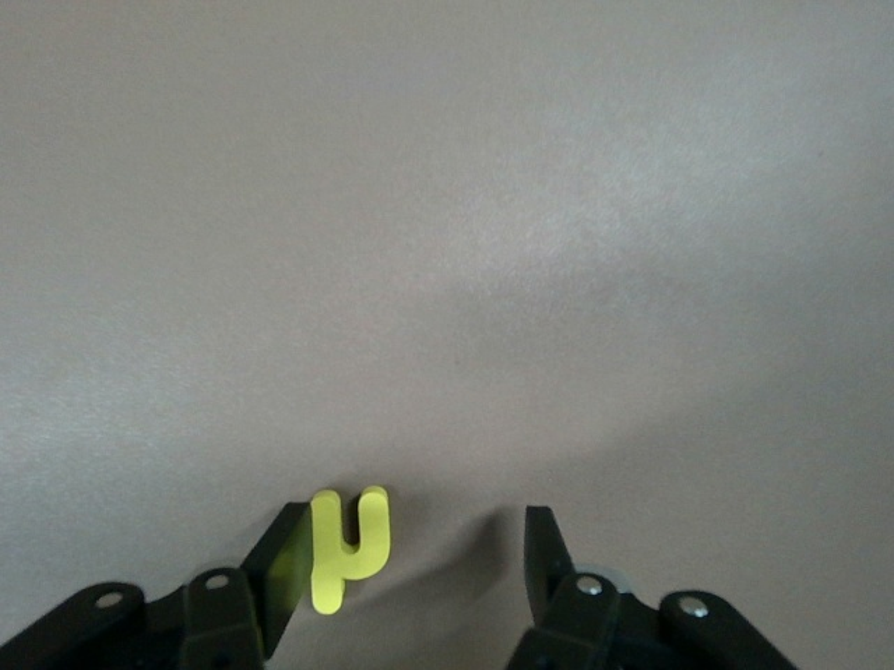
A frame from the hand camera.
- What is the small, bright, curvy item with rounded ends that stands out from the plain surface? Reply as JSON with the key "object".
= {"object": "yellow letter-shaped piece"}
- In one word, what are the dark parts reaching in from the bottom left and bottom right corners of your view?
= Gripper
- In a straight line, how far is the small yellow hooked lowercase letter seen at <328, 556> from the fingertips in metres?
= 0.026
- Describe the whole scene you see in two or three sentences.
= A plain, slightly shiny grey surface fills nearly all of the view, with soft highlights and shadows across it. At the bottom, the two black jaws of my gripper are spread apart, and a small yellow letter-shaped piece is beside the left one. Nothing else is on the surface.
